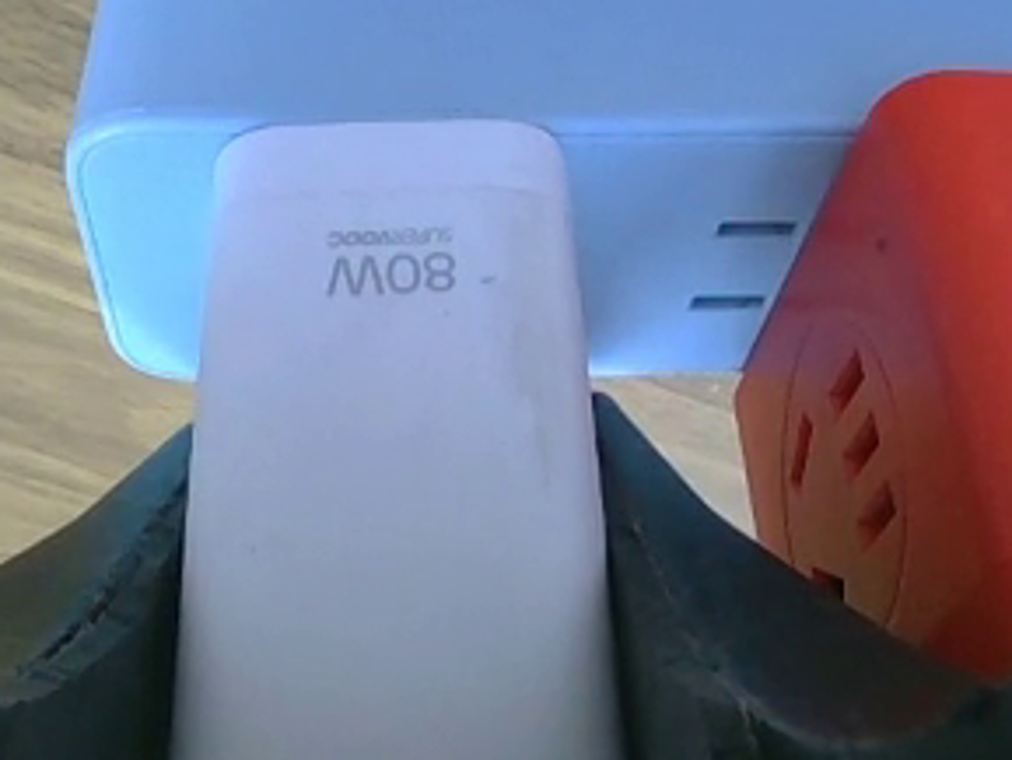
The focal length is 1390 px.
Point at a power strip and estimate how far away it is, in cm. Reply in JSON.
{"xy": [705, 82], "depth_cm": 12.5}
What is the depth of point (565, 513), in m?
0.100
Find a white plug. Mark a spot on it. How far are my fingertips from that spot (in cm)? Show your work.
Where the fingertips would meet: pixel (409, 420), depth ≈ 14.9 cm
White plug: pixel (393, 723), depth ≈ 9.3 cm
Forward = object depth − fingertip depth = 9.3 − 14.9 = -5.6 cm
Right of the fingertips ≈ 0.1 cm
Down from the fingertips ≈ 1.3 cm
Straight-line distance = √(forward² + right² + down²) = √((-5.6)² + 0.1² + 1.3²) = 5.7 cm
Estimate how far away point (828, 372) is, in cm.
12.9
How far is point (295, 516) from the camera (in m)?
0.100
